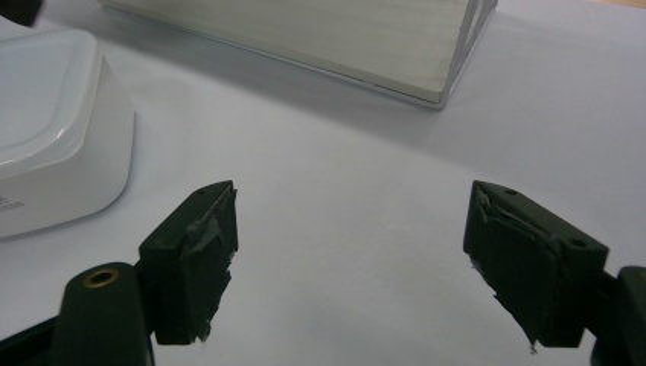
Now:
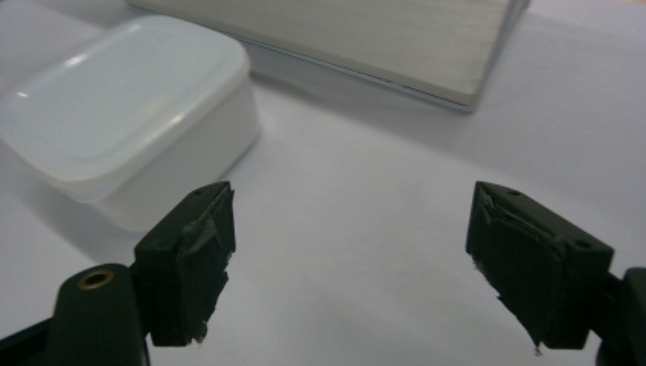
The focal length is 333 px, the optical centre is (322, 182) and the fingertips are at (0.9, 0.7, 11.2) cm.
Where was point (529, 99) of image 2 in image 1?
[495, 96]
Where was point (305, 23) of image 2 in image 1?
[279, 23]
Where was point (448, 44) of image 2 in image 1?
[418, 43]
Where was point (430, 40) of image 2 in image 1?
[400, 39]
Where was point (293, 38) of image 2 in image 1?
[267, 39]
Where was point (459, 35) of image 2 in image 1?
[428, 34]
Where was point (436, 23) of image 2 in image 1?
[406, 22]
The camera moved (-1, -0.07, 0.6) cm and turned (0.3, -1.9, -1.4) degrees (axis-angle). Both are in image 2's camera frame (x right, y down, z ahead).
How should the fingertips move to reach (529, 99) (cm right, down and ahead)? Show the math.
In image 1: (495, 96)
Lens distortion: small
Without the rotation = (495, 96) rotated by (-0.3, 1.9, 1.4) degrees = (511, 101)
Parallax in x = 511 - 529 = -18 px
Pixels from centre = 511 - 322 = 189 px
Depth = (focal length * move right - pixels from centre * move ahead) / parallax = (333 * (-1) - 189 * 0.6) / (-18) = (-333 - 113.4) / (-18) = -446.4 / (-18) = 24.8 cm
Right of the camera: about 15.6 cm
Down from the camera: about -6.2 cm
From the fingertips = (right, down, depth) - fingertips = (15.6, -6.2, 24.8) - (0.9, 0.7, 11.2) = (14.7, -6.9, 13.6) cm
Between the fingers? no
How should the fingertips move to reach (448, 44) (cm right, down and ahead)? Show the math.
In image 1: (418, 43)
Lens distortion: small
Without the rotation = (418, 43) rotated by (-0.3, 1.9, 1.4) degrees = (433, 46)
Parallax in x = 433 - 448 = -15 px
Pixels from centre = 433 - 322 = 111 px
Depth = (focal length * move right - pixels from centre * move ahead) / parallax = (333 * (-1) - 111 * 0.6) / (-15) = (-333 - 66.6) / (-15) = -399.6 / (-15) = 26.6 cm
Right of the camera = (x - centre x) * depth / focal length = (448 - 322) * 26.6 / 333 = 10.1 cm
Down from the camera = (y - centre y) * depth / focal length = (44 - 182) * 26.6 / 333 = -11.0 cm
From the fingertips = (right, down, depth) - fingertips = (10.1, -11.0, 26.6) - (0.9, 0.7, 11.2) = (9.2, -11.7, 15.4) cm
Between the fingers? no
